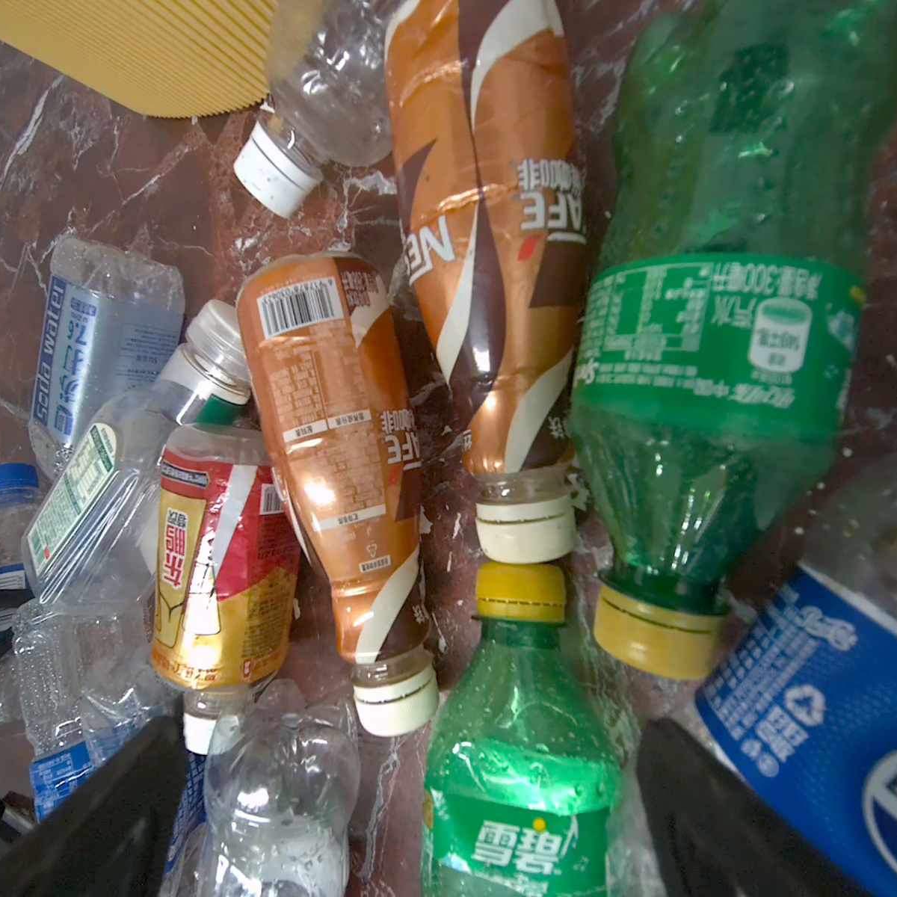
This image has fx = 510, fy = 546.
The straight-line distance between the gripper tips and the green bottle at column 521, row 780 is 6.7 centimeters.
